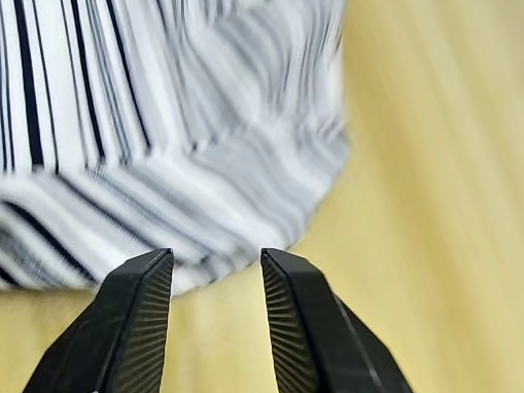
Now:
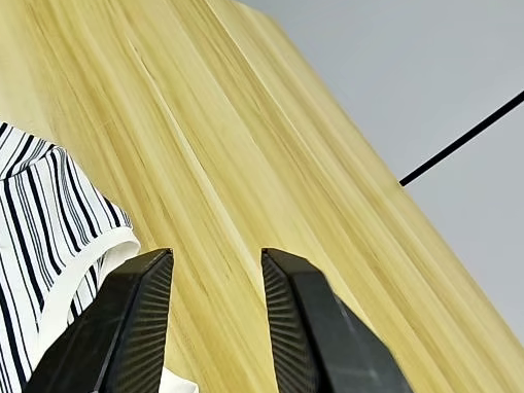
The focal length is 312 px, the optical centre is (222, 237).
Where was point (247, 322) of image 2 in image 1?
[431, 130]
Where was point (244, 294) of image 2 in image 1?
[429, 99]
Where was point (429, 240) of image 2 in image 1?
out of view
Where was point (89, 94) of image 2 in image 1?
out of view
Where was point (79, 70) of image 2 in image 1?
out of view
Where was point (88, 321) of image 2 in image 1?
on the gripper
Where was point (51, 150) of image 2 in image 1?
out of view
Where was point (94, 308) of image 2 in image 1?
on the gripper
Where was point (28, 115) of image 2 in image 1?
out of view
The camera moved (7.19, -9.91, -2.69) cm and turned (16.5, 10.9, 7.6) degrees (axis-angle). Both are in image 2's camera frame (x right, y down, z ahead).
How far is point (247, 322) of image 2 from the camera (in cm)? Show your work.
Match in image 1: (431, 130)
Lens distortion: small
Without the rotation = (431, 130) rotated by (-16.5, -10.9, -7.6) degrees = (337, 210)
Parallax in y = 210 - 322 = -112 px
Pixels from centre = 210 - 237 = -27 px
Depth = (focal length * move down - pixels from centre * move ahead) / parallax = (312 * (-9.91) - (-27) * (-2.69)) / (-112) = (-3091.92 - 72.63) / (-112) = -3164.55 / (-112) = 28.3 cm
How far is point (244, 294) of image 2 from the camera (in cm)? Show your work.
Match in image 1: (429, 99)
Lens distortion: small
Without the rotation = (429, 99) rotated by (-16.5, -10.9, -7.6) degrees = (329, 186)
Parallax in y = 186 - 294 = -108 px
Pixels from centre = 186 - 237 = -51 px
Depth = (focal length * move down - pixels from centre * move ahead) / parallax = (312 * (-9.91) - (-51) * (-2.69)) / (-108) = (-3091.92 - 137.19) / (-108) = -3229.11 / (-108) = 29.9 cm
